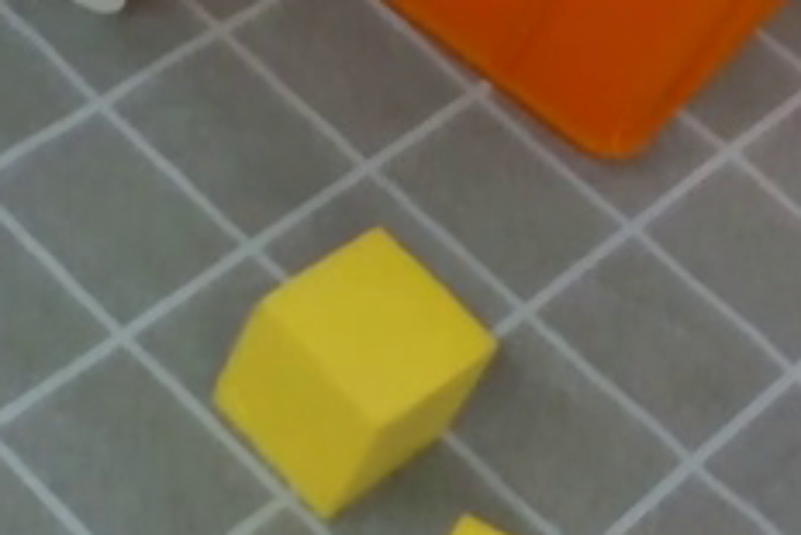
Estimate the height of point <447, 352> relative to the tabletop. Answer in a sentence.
Its height is 1.4 inches.
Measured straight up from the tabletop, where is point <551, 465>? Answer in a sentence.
It's 0.0 inches up.
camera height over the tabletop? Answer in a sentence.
The camera is at 13.9 inches.
